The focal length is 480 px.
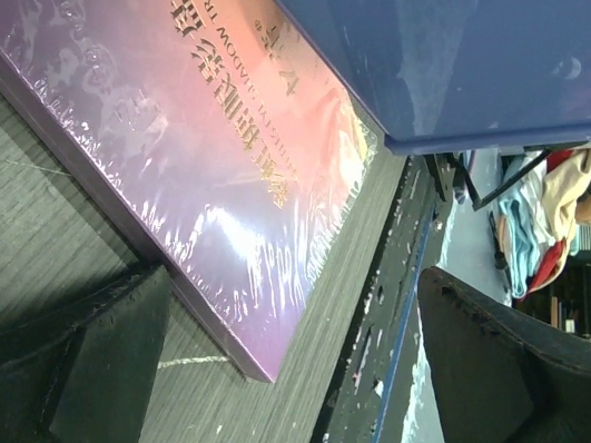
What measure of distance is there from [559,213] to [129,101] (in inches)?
32.84

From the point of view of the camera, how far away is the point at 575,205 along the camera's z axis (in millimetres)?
888

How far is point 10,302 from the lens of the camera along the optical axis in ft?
0.37

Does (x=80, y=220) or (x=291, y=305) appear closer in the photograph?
(x=80, y=220)

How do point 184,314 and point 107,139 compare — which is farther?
point 184,314

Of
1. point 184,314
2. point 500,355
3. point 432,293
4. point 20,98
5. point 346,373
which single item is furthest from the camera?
point 346,373

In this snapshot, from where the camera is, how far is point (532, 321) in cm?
9.5

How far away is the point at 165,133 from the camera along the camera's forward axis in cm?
14.0

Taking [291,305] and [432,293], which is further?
[291,305]

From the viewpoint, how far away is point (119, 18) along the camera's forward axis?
129mm

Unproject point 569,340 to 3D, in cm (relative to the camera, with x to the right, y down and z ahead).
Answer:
(5.1, 2.2, 8.8)

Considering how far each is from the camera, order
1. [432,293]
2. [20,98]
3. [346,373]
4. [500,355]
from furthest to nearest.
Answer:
[346,373] > [432,293] > [20,98] > [500,355]

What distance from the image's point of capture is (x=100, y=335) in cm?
9.8

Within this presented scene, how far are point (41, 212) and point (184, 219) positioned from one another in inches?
1.57

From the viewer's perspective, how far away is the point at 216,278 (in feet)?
0.52

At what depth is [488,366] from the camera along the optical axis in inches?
3.66

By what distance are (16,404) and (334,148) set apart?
0.624ft

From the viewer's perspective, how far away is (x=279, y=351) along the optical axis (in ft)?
0.63

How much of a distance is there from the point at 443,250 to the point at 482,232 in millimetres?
224

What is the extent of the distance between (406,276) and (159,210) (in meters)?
0.27

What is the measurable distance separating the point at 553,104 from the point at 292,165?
139mm

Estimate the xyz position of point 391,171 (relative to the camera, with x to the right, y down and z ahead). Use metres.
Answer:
(0.070, -0.036, 0.350)

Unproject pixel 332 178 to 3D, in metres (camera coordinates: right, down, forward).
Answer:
(0.018, -0.021, 0.235)
